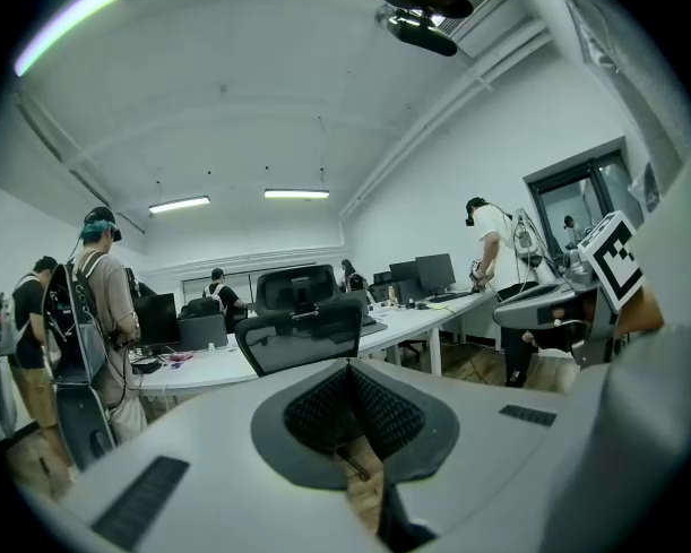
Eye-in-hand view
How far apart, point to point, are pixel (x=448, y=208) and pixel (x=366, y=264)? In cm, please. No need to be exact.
Around 223 cm
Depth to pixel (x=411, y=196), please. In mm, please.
Around 2552 mm
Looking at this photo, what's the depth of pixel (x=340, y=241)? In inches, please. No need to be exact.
Around 182 in
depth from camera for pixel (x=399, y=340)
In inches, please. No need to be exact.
Around 37 in
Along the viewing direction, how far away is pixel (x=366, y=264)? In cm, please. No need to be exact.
Around 395 cm
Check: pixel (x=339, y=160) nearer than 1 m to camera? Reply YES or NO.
NO
